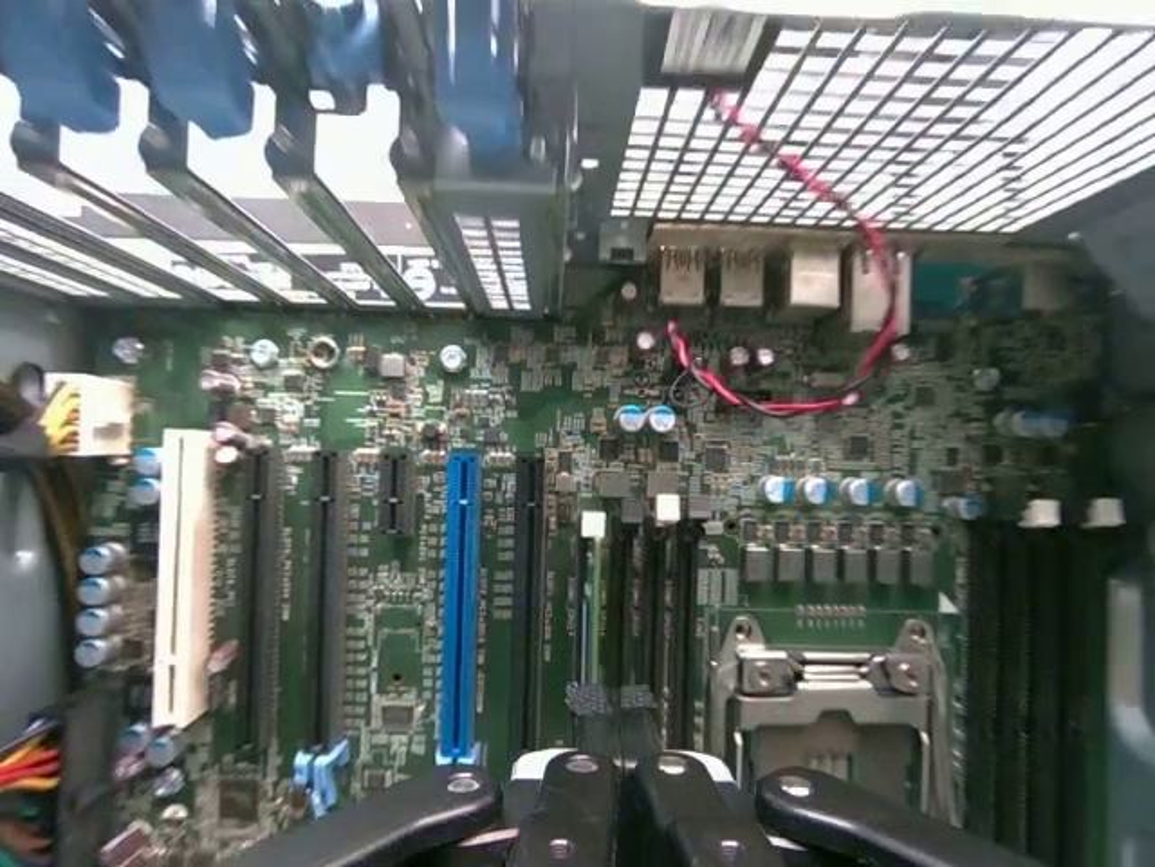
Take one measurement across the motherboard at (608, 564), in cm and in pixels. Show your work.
Actual size ~ 27.0 cm
Edges: (92, 591), (968, 546)
Size in the image = sqrt((968 - 92)**2 + (591 - 546)**2) = 877 px
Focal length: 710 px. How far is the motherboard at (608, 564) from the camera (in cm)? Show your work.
Depth = focal length * actual size / size in the image = 710 * 27.0 / 877 = 21.9 cm
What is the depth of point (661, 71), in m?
0.10
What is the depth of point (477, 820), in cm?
8.5
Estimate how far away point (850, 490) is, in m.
0.22
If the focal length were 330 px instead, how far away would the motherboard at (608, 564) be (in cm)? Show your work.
Depth = focal length * actual size / size in the image = 330 * 27.0 / 877 = 10.2 cm
